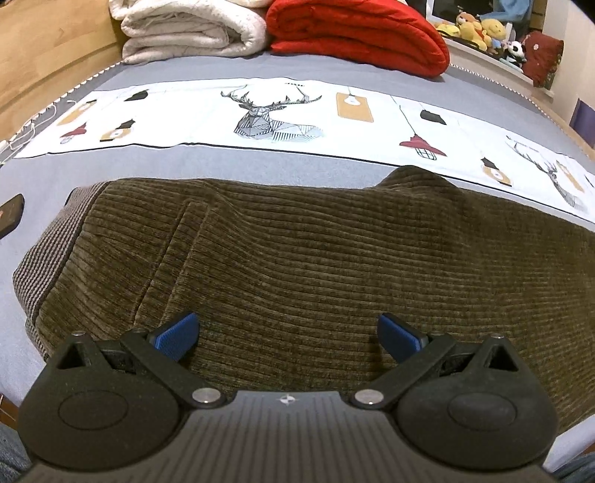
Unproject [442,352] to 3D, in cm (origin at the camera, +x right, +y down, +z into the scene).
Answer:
(5.1, 3.5, 7.8)

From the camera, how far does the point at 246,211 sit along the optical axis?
0.222 m

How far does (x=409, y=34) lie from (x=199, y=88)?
24.68 inches

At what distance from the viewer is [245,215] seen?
0.221m

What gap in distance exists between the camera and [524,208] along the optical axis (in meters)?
0.240

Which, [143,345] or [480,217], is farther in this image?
[480,217]

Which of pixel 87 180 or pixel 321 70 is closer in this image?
pixel 87 180

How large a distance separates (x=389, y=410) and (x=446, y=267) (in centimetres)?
18.6

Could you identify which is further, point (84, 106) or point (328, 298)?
point (84, 106)

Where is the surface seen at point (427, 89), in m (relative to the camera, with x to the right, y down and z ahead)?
(0.379, -0.438, 0.601)

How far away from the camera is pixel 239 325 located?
159 millimetres

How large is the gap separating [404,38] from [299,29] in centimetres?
31.9

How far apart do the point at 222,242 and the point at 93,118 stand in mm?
497

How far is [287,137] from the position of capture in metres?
0.348

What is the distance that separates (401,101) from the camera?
1.627 feet

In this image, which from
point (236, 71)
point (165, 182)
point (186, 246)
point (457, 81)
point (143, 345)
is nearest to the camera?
point (143, 345)

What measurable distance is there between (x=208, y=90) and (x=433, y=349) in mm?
569

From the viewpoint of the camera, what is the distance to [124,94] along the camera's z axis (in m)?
0.501

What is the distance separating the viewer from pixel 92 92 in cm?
54.6

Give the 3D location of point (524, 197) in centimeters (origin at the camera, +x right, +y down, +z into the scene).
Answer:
(36.7, -8.0, 31.2)

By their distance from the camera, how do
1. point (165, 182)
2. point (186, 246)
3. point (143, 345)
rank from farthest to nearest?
point (165, 182), point (186, 246), point (143, 345)

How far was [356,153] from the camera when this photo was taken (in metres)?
0.334

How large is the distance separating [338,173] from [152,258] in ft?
0.716
